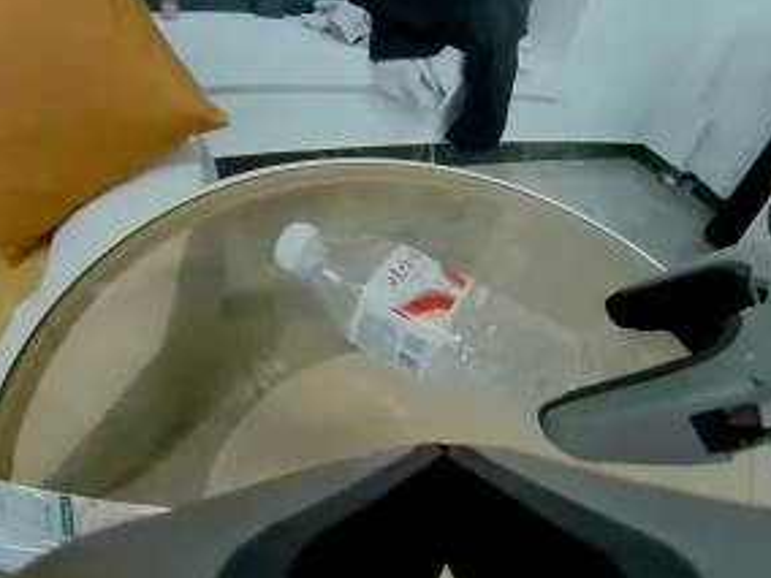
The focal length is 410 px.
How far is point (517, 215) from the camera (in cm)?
48.3
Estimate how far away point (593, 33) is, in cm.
132.6
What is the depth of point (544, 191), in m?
1.510
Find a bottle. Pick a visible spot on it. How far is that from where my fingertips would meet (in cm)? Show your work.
Where the fingertips would meet: pixel (465, 430), depth ~ 11.0 cm
Bottle: pixel (405, 307), depth ~ 21.2 cm
Forward = object depth - fingertip depth = 21.2 - 11.0 = 10.2 cm
Right of the fingertips ~ -2.5 cm
Down from the fingertips ~ -1.9 cm
Straight-line distance = sqrt(forward**2 + right**2 + down**2) = sqrt(10.2**2 + (-2.5)**2 + (-1.9)**2) = 10.7 cm
